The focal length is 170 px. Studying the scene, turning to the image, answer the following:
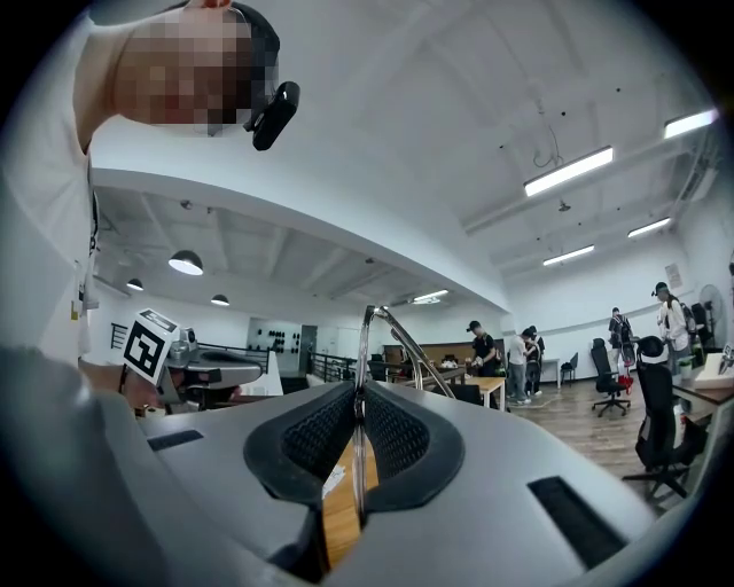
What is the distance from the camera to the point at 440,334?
19.376 ft

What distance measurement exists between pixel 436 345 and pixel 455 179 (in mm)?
5338

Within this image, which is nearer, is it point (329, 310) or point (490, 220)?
point (490, 220)

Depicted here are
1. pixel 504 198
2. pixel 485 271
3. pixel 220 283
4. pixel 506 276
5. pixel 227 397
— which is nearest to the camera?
pixel 227 397

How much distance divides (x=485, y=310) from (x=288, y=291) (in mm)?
7035

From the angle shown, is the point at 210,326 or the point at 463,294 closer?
the point at 463,294

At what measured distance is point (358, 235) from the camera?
1377mm

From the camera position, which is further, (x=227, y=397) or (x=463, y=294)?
(x=463, y=294)

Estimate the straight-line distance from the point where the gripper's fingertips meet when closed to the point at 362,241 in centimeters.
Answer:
144.5

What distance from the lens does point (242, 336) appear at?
5.594 metres

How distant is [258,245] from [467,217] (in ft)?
16.455

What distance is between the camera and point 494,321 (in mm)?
4560

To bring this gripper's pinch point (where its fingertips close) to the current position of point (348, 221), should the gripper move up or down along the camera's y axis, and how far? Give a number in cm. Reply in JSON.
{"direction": "up", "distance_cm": 65.0}

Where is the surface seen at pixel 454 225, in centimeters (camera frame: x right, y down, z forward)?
(162.3, -125.5, 279.0)

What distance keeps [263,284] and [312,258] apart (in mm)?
2745

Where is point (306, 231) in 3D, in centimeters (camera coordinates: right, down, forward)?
(-46.4, -51.8, 131.8)

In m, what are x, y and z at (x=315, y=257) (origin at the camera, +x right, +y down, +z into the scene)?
(-1.350, -1.054, 4.692)

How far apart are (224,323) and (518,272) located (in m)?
9.834

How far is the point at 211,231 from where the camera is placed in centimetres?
329.7

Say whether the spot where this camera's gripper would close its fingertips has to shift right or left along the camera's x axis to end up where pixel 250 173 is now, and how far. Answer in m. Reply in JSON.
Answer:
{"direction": "left", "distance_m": 0.800}

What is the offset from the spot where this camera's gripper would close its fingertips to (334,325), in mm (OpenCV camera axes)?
(-1239, 1193, 6980)

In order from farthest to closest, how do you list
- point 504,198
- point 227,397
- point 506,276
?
point 506,276, point 504,198, point 227,397

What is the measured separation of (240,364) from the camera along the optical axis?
222 millimetres

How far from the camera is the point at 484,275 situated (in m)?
3.203

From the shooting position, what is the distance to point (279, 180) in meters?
1.073

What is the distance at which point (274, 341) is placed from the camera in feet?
20.576

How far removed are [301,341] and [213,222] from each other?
512.6 cm
